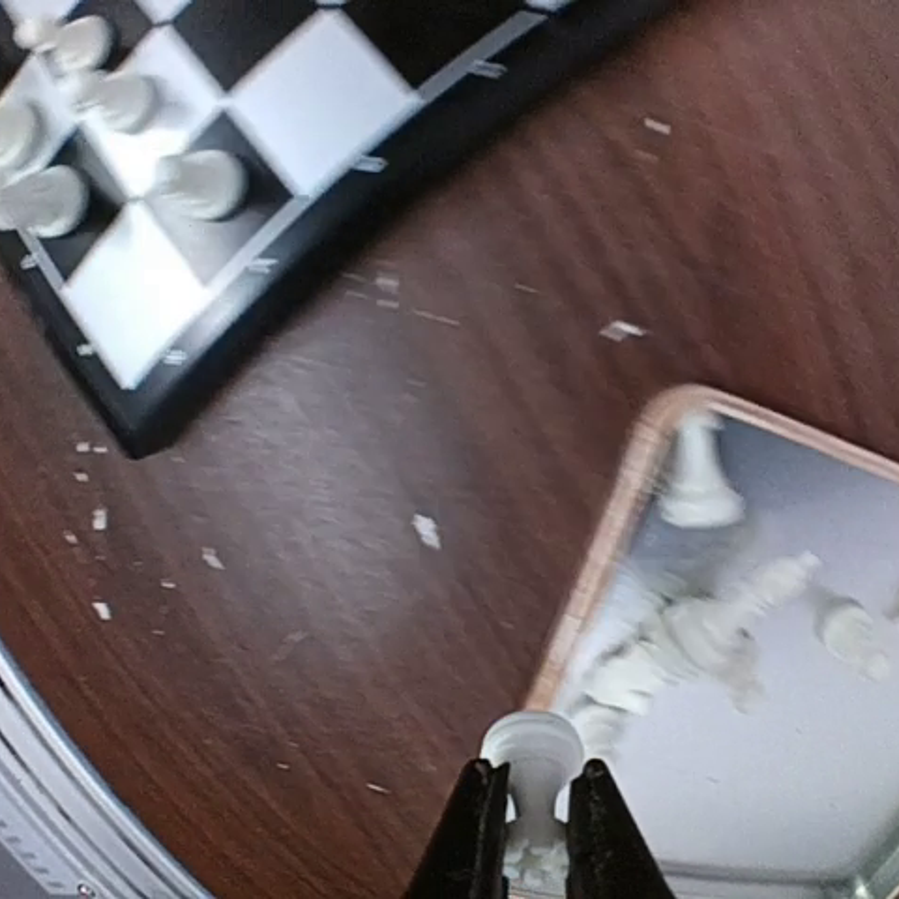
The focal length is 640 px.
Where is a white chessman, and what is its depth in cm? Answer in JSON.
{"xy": [699, 497], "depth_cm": 13.8}
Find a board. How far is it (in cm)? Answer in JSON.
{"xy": [354, 102], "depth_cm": 11.7}
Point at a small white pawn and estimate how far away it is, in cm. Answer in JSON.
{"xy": [205, 182], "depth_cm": 11.5}
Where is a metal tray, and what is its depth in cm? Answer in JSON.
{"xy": [825, 795], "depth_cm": 17.6}
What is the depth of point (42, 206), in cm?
11.2
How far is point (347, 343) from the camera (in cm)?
14.6
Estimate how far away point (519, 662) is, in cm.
16.6
